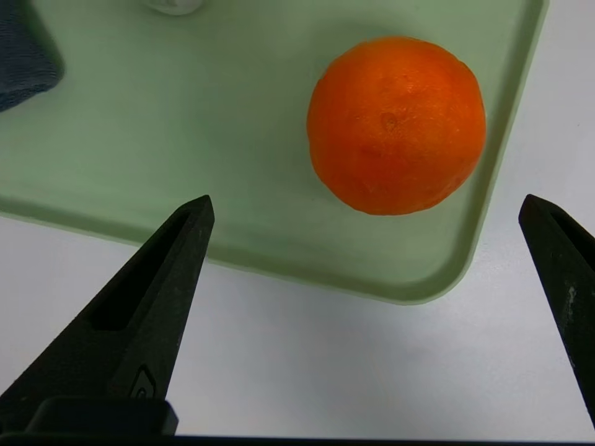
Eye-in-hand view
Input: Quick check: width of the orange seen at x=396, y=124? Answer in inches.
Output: 3 in
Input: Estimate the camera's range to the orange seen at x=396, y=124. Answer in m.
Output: 0.14 m
